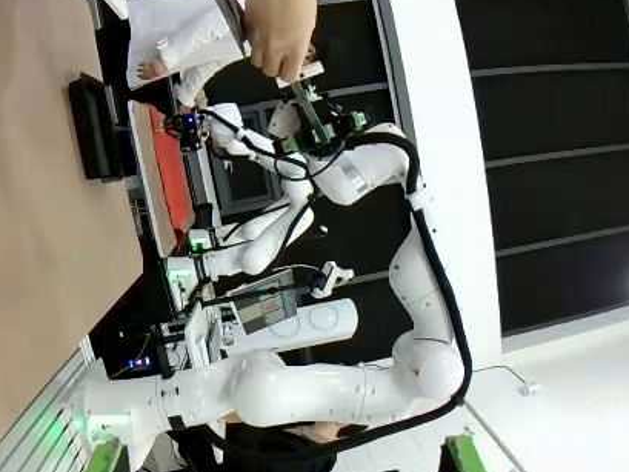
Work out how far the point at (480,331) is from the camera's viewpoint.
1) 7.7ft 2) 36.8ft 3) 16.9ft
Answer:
3) 16.9ft
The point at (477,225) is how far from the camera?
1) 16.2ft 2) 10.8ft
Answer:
1) 16.2ft
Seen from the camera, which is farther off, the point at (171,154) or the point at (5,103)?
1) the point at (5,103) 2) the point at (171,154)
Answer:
2) the point at (171,154)
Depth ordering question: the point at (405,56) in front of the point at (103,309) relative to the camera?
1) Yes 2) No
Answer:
2) No
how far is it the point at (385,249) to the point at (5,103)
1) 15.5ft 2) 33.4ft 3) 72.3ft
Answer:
1) 15.5ft
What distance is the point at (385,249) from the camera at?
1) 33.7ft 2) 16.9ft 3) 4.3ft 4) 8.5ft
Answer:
2) 16.9ft
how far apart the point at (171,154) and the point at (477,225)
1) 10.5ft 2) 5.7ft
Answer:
1) 10.5ft
